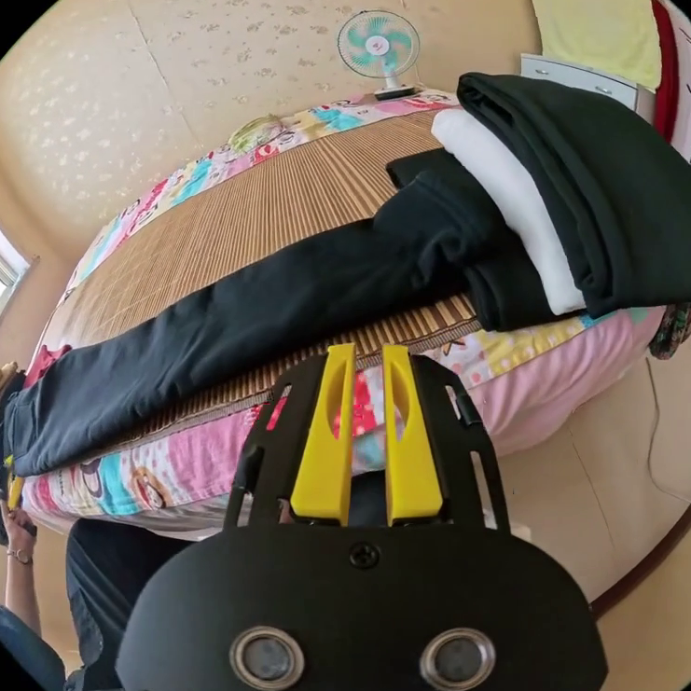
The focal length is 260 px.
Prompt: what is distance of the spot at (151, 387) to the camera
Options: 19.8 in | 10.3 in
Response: 10.3 in

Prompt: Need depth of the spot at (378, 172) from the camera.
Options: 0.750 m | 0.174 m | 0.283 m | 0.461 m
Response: 0.461 m

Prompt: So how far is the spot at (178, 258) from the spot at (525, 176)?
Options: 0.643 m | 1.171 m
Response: 0.643 m

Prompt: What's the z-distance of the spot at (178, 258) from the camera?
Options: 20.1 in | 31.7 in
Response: 20.1 in

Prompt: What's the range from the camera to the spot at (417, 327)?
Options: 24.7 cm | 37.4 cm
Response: 24.7 cm

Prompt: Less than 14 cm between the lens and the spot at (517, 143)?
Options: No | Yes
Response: No

